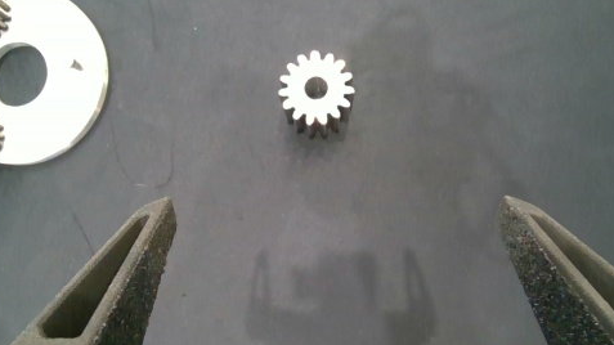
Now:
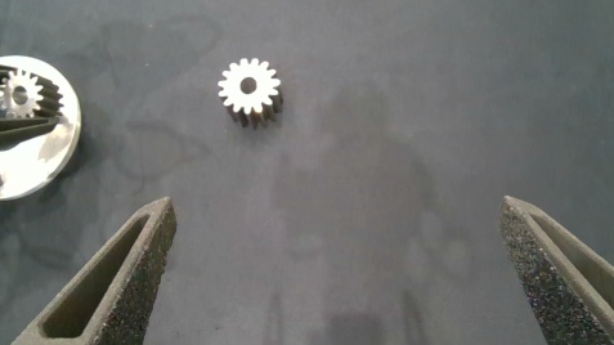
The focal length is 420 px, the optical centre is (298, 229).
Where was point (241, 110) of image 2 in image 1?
[302, 117]
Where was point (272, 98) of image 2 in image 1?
[341, 110]
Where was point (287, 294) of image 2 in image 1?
[316, 338]
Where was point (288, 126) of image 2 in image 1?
[353, 142]
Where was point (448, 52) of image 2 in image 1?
[565, 84]
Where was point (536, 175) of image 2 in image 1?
out of view
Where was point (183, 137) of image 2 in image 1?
[225, 129]
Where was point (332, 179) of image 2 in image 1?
[392, 216]
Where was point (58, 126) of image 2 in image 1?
[81, 85]
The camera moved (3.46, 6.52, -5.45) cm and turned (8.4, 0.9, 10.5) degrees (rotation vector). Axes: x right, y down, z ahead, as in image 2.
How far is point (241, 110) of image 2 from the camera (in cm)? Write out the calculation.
Same point in image 1: (302, 117)
Lens distortion: small
Without the rotation = (302, 117) rotated by (-8.4, -0.9, -10.5) degrees = (281, 182)
Disparity in y = 182 - 110 = 72 px
Pixels from centre = 182 - 229 = -47 px
Depth = (focal length × move down - pixels from centre × move ahead) / disparity = (420 × 6.52 - (-47) × (-5.45)) / 72 = (2738.4 - 256.15) / 72 = 2482.25 / 72 = 34.5 cm
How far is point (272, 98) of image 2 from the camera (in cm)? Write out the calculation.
Same point in image 1: (341, 110)
Lens distortion: small
Without the rotation = (341, 110) rotated by (-8.4, -0.9, -10.5) degrees = (317, 169)
Disparity in y = 169 - 98 = 71 px
Pixels from centre = 169 - 229 = -60 px
Depth = (focal length × move down - pixels from centre × move ahead) / disparity = (420 × 6.52 - (-60) × (-5.45)) / 71 = (2738.4 - 327) / 71 = 2411.4 / 71 = 34.0 cm
